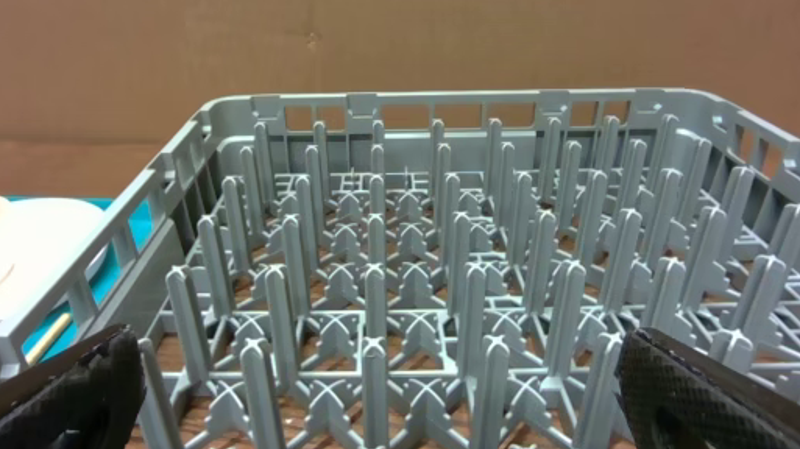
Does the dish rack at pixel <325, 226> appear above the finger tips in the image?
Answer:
yes
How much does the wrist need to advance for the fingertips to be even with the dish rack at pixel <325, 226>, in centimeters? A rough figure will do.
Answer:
31 centimeters
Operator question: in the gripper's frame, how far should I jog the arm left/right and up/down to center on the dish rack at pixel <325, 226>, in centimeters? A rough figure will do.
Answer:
left 5 centimeters; down 16 centimeters
